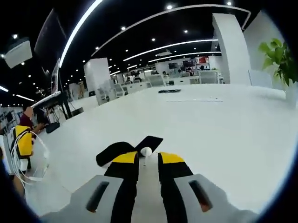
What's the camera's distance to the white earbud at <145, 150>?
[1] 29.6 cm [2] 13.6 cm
2
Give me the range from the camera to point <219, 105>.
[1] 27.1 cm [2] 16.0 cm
1
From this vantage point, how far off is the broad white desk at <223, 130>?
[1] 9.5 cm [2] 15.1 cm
2
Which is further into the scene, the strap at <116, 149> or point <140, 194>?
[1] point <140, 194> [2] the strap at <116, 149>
2
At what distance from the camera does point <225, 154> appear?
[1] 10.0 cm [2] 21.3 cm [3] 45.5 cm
1
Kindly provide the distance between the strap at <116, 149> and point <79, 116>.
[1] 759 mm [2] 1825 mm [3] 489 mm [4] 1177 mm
3
